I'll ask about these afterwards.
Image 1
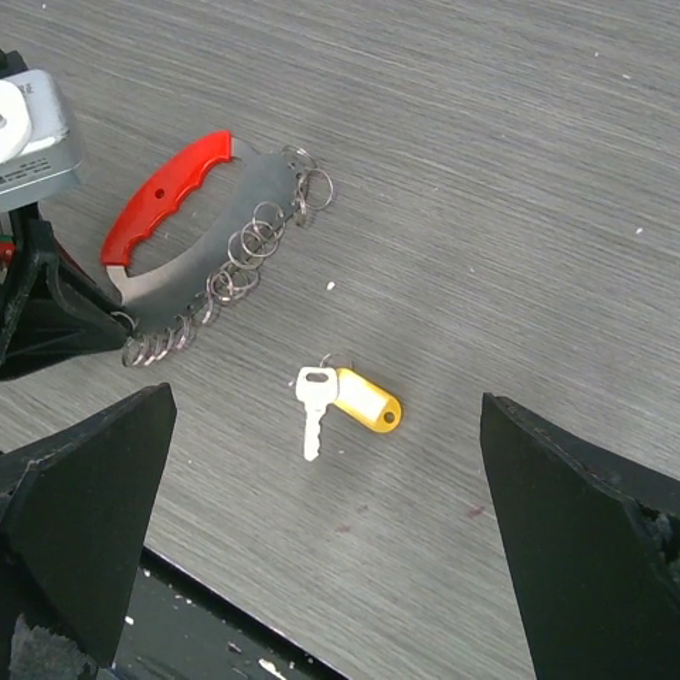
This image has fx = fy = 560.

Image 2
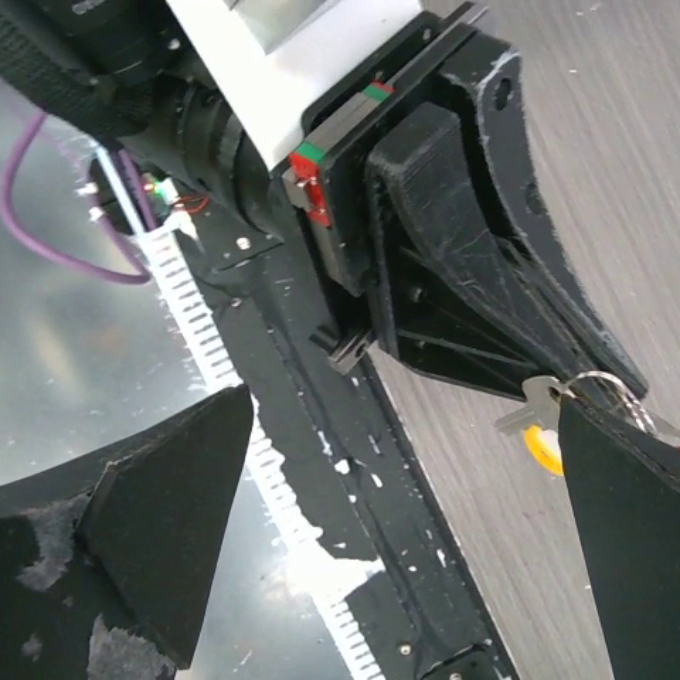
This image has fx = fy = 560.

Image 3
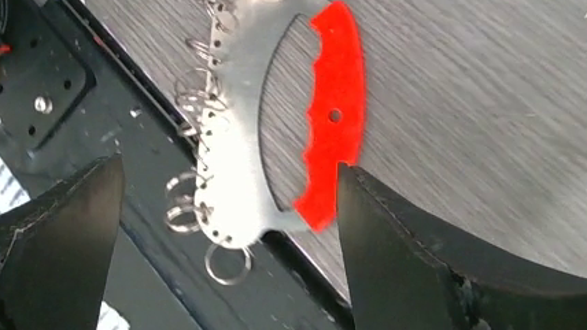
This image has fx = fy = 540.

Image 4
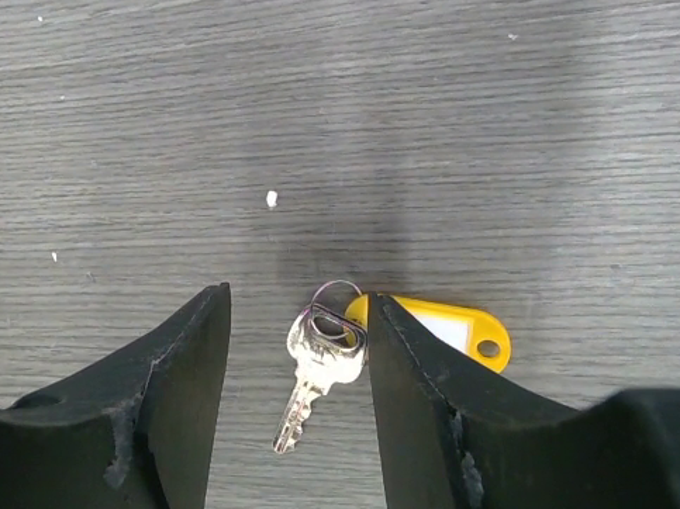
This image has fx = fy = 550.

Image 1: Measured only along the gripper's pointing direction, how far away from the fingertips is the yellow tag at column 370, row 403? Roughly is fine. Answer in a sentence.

The forward offset of the yellow tag at column 370, row 403 from the gripper's fingertips along the gripper's pointing direction is 4 inches.

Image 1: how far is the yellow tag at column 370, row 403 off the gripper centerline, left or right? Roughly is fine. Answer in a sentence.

The horizontal offset in the image from the tool tip to the yellow tag at column 370, row 403 is 1 inch right.

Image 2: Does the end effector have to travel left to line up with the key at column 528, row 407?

No.

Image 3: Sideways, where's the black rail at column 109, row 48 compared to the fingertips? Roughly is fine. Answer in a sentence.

The arm's lateral step to align the jaws with the black rail at column 109, row 48 is 3 inches left.

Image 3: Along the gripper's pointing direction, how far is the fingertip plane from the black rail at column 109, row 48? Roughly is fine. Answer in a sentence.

The forward offset of the black rail at column 109, row 48 from the gripper's fingertips along the gripper's pointing direction is 7 inches.

